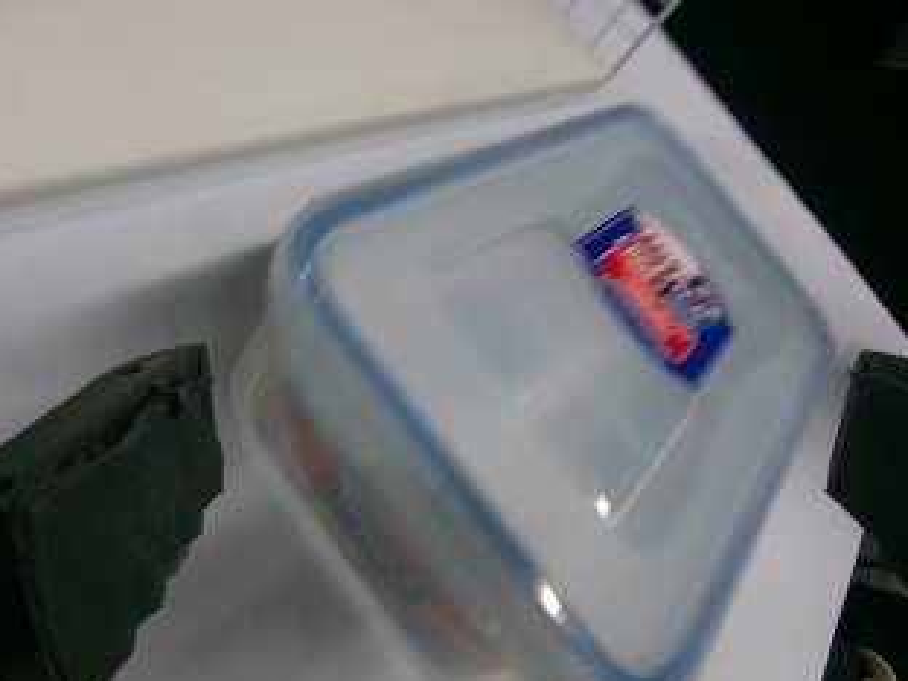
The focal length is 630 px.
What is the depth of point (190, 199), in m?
0.196
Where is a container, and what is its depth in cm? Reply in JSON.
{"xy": [536, 365], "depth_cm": 14.3}
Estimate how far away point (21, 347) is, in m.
0.150
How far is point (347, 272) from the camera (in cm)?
12.7
